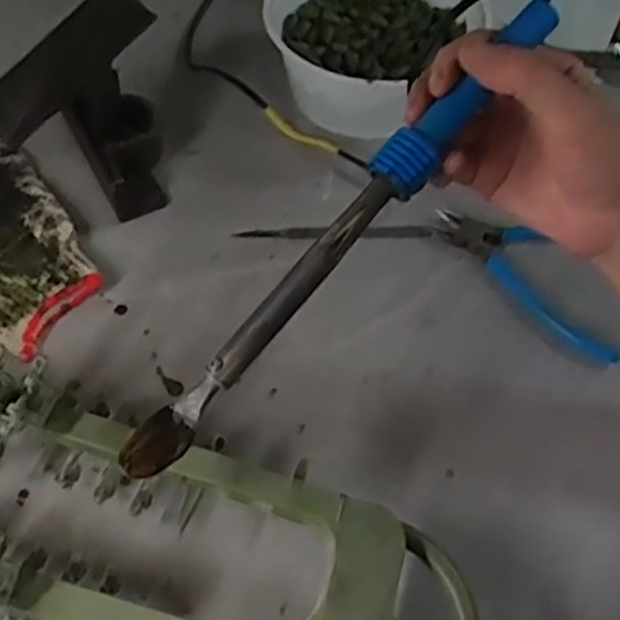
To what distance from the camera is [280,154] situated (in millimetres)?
591

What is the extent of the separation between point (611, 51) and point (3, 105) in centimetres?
49.9

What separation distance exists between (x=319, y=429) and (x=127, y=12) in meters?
0.32

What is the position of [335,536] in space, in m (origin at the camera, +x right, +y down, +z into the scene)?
(0.012, 0.109, 0.364)

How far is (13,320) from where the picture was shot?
49.5cm

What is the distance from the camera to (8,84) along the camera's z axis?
527 mm

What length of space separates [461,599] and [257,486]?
0.361 ft

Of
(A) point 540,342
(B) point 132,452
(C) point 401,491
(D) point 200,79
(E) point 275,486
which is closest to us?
(B) point 132,452

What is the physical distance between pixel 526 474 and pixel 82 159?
1.306 ft

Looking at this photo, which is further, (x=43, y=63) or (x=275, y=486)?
(x=43, y=63)

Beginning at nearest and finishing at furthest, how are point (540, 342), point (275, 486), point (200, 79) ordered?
1. point (275, 486)
2. point (540, 342)
3. point (200, 79)

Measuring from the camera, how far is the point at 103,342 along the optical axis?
50.0 centimetres

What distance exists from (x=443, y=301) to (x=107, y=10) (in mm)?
308

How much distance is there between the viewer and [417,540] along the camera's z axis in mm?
379

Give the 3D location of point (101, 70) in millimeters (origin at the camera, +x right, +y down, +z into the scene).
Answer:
(-150, -173, 548)

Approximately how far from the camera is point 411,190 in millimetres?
356

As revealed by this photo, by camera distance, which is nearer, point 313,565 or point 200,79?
point 313,565

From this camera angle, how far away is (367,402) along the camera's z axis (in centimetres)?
47.6

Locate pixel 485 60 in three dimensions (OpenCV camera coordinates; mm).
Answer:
(76, -109, 336)

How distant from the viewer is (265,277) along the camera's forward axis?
53.5 centimetres

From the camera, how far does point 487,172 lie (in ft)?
1.30

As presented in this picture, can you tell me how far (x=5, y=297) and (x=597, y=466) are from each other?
0.39 meters

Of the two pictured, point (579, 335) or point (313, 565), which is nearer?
point (313, 565)
